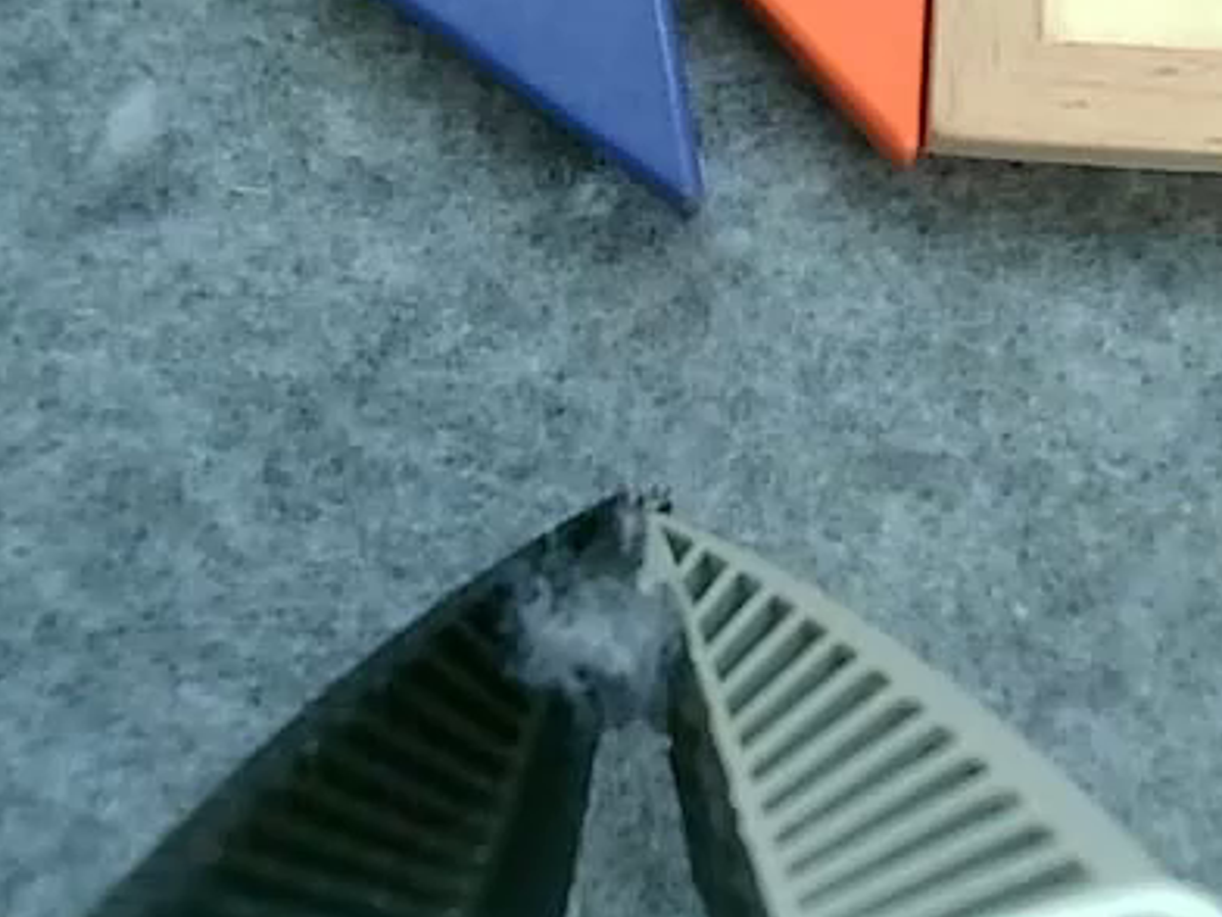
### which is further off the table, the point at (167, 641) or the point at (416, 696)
The point at (416, 696).

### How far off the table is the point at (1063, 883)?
Approximately 49 millimeters.

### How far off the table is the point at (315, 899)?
Approximately 47 millimeters.

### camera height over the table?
Approximately 133 millimeters.

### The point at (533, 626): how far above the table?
Approximately 19 millimeters.

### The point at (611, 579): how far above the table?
Approximately 16 millimeters.

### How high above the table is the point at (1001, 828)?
Approximately 45 millimeters.

